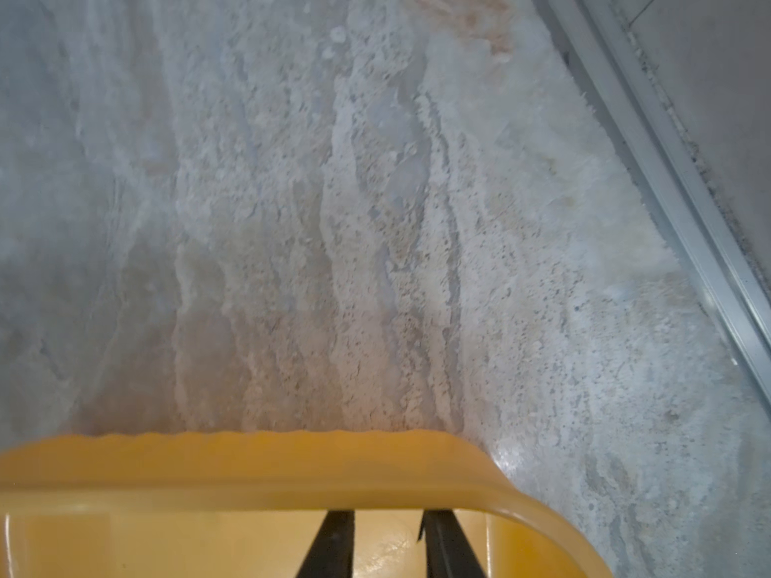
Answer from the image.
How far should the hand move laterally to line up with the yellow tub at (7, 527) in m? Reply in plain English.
Best guess: 0.165 m to the left.

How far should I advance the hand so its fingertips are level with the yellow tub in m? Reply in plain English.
Close to 0.031 m.

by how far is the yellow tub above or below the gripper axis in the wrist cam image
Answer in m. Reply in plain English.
0.052 m down in the wrist view.

